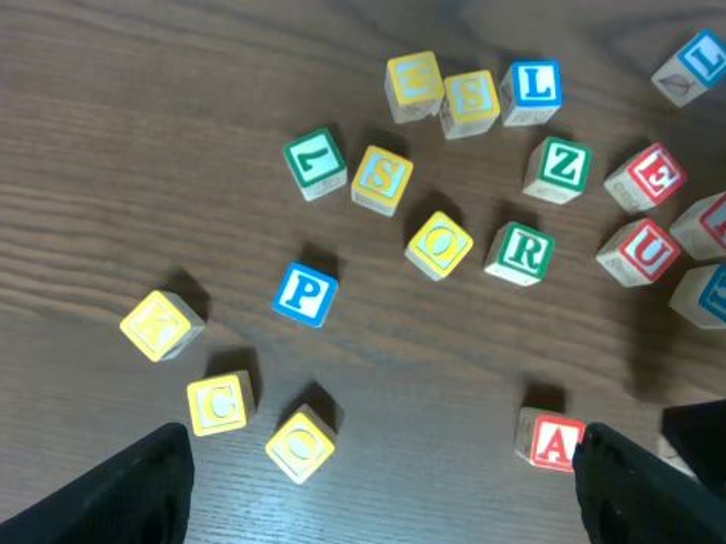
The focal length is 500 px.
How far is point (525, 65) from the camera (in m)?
0.313
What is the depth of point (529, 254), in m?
0.302
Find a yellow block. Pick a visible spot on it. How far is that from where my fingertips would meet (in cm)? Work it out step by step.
Where the fingertips would meet: at (375, 453), depth ≈ 9.5 cm
Yellow block: at (471, 91), depth ≈ 31.0 cm
Forward = object depth - fingertip depth = 31.0 - 9.5 = 21.5 cm
Right of the fingertips ≈ 5.8 cm
Down from the fingertips ≈ -14.9 cm
Straight-line distance = sqrt(forward^2 + right^2 + down^2) = sqrt(21.5^2 + 5.8^2 + (-14.9)^2) = 26.8 cm
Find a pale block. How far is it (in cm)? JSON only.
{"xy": [712, 229], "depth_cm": 30.8}
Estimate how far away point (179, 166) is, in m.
0.327
